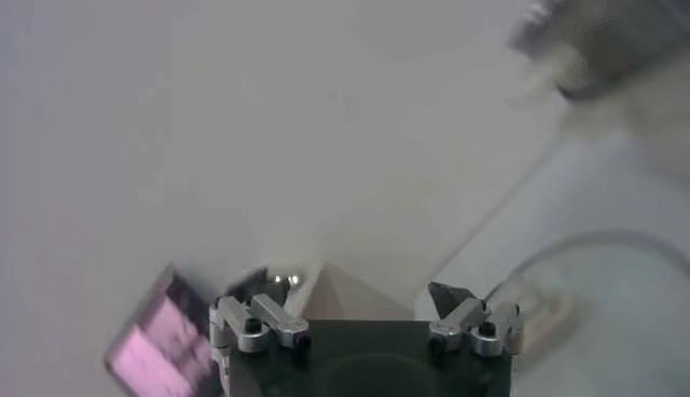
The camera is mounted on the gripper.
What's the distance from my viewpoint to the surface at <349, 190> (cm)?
72.5 cm

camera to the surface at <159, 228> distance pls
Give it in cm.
80.0 cm

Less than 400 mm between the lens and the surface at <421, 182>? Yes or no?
no

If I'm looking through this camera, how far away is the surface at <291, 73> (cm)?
69.8 cm

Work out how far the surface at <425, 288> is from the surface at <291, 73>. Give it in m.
0.510 m

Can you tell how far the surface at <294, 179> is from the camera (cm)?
73.7 cm

